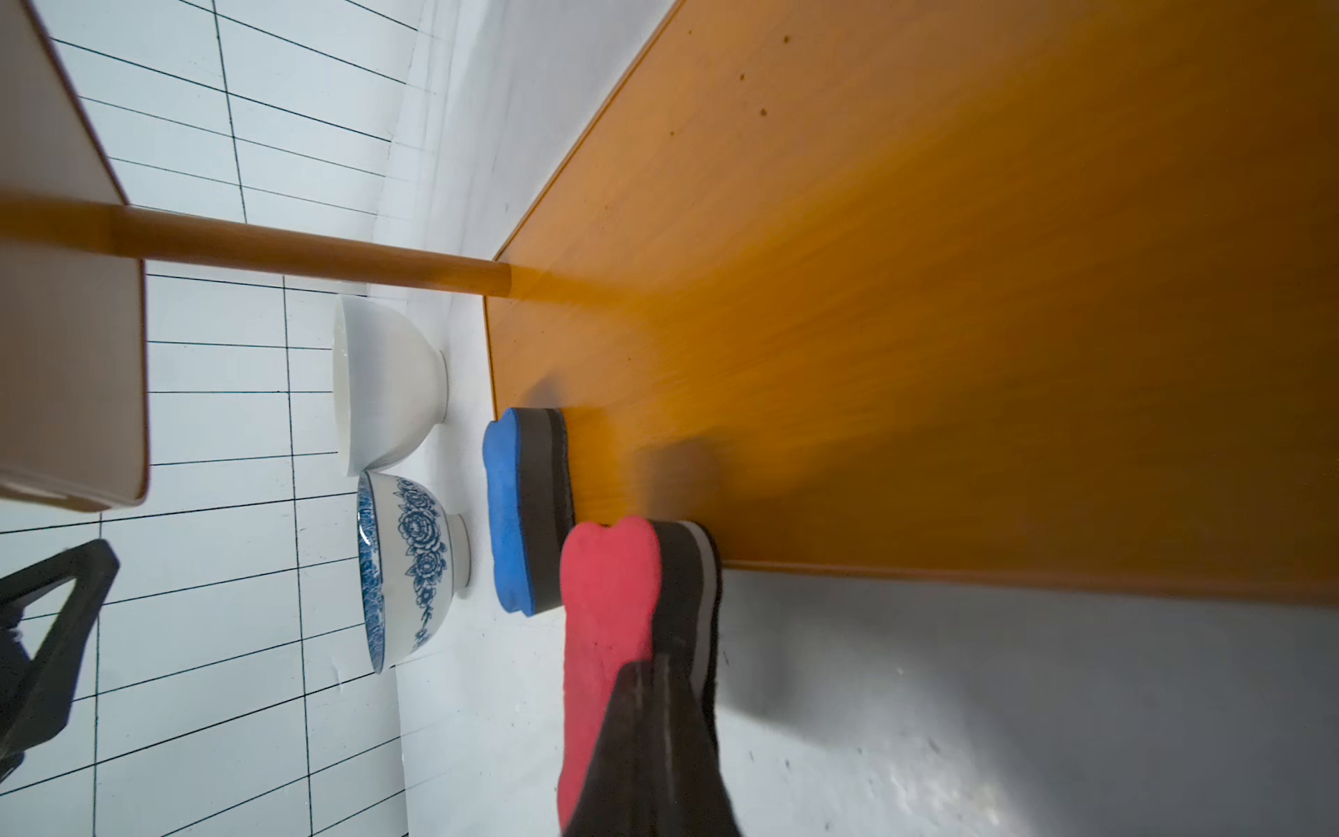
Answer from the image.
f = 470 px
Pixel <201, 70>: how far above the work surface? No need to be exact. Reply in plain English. It's 5 inches up.
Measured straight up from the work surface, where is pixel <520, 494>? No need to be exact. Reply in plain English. It's 1 inch up.
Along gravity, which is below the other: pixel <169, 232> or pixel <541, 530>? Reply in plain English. It's pixel <541, 530>.
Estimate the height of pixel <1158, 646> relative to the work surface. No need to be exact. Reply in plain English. Its height is 0 inches.
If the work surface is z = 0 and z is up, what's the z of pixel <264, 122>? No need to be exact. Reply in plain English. It's 4 inches up.
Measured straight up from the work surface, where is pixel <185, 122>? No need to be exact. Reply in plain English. It's 6 inches up.
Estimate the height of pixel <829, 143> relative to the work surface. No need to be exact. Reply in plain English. It's 0 inches up.
